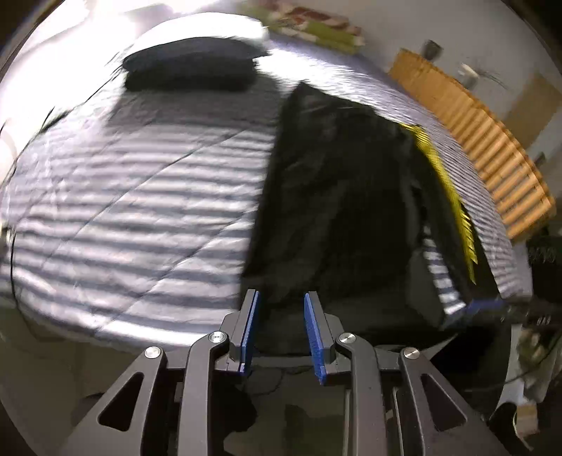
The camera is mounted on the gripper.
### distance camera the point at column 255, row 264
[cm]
roughly 20.1 cm

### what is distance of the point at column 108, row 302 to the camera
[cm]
roughly 14.4 cm

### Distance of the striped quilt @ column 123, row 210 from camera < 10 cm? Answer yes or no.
no

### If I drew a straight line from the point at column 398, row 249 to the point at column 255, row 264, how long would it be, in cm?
roughly 18.4 cm

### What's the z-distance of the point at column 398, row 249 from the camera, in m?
roughly 0.251 m

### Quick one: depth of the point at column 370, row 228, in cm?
roughly 25.3 cm

